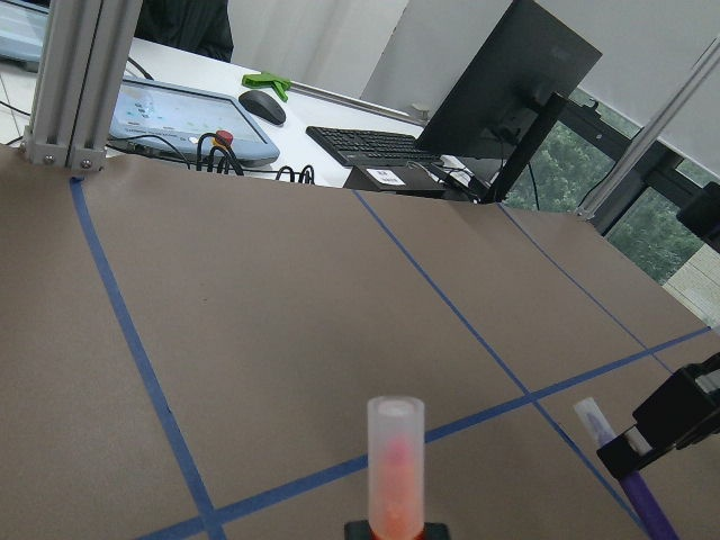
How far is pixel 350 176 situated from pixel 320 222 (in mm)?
350

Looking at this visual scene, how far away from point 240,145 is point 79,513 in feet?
2.318

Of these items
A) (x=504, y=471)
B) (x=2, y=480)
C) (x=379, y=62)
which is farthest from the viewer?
(x=379, y=62)

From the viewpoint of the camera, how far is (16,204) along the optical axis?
44.6 centimetres

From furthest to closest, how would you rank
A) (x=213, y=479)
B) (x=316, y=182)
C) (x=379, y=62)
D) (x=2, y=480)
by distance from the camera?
(x=379, y=62)
(x=316, y=182)
(x=213, y=479)
(x=2, y=480)

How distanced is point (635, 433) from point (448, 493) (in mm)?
157

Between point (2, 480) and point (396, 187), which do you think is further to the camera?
point (396, 187)

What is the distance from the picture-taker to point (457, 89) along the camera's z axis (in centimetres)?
96.1

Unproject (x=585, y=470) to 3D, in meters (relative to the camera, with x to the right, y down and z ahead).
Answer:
(0.233, 0.205, 0.539)

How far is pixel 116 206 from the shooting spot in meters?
0.506

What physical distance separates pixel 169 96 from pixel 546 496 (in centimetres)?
85.3

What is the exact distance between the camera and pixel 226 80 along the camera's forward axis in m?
1.193

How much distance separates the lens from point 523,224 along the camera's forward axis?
1.071 meters

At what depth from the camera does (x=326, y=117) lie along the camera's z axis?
134.1cm

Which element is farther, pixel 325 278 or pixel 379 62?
pixel 379 62

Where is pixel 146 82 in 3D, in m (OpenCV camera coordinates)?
(-0.377, -0.335, 0.922)

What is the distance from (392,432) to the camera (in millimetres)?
145

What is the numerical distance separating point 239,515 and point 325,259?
1.090 ft

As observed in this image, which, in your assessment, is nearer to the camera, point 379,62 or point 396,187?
point 396,187

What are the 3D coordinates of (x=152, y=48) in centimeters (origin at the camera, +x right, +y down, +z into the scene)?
(-45.0, -48.4, 113.0)

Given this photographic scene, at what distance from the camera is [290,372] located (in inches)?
17.62

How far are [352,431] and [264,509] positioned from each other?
0.350ft

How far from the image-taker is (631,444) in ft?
1.123
